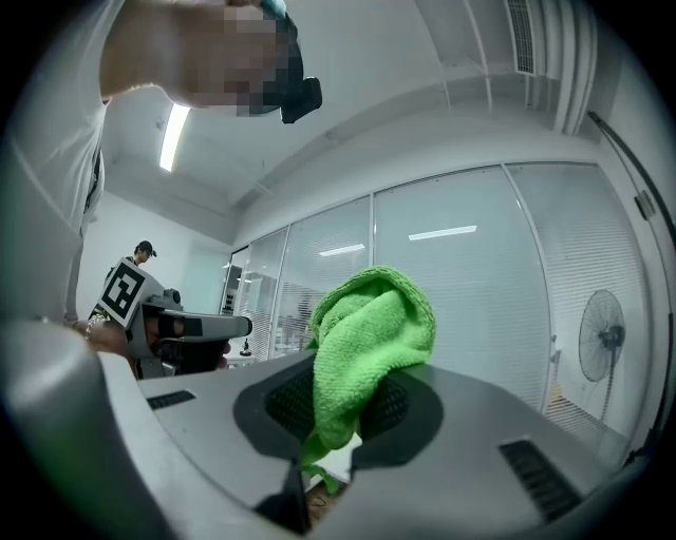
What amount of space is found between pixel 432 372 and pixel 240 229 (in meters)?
3.716

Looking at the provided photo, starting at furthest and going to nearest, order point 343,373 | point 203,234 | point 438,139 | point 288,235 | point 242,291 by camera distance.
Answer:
point 203,234, point 242,291, point 288,235, point 438,139, point 343,373

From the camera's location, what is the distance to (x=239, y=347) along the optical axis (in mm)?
1625

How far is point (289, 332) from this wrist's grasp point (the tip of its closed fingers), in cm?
147.0

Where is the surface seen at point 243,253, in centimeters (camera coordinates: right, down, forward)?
(-178.1, -30.1, 263.4)

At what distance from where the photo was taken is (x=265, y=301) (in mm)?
1728

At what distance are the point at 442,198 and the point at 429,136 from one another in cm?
76.2

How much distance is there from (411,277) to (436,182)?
0.739 meters

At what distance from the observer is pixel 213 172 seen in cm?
209.4

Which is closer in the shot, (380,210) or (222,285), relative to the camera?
(380,210)

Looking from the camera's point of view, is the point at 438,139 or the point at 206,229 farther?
the point at 206,229

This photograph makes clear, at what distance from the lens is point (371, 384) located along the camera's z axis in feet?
0.228

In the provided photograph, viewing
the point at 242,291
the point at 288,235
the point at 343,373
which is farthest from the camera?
the point at 242,291

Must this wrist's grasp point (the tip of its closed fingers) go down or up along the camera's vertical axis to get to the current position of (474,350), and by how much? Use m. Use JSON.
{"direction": "down", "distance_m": 0.370}

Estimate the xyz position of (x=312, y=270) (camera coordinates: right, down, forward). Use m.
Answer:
(-0.266, 0.004, 1.441)

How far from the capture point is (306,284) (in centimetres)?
143.0

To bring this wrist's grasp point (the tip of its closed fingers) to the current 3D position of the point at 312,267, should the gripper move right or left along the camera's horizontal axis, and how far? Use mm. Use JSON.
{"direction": "left", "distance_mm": 262}

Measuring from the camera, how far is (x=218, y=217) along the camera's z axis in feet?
8.944

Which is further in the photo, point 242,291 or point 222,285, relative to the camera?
point 222,285

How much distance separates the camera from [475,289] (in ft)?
2.356

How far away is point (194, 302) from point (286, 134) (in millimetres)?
3111

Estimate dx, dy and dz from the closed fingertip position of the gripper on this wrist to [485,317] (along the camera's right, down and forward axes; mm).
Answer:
(766, 200, 547)

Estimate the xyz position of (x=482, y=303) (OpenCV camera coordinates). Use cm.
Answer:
(75.3, 17.8, 68.2)

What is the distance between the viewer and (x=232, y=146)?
1692 mm

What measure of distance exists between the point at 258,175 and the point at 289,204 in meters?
0.965

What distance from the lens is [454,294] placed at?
2.554 ft

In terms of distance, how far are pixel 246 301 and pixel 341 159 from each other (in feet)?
7.249
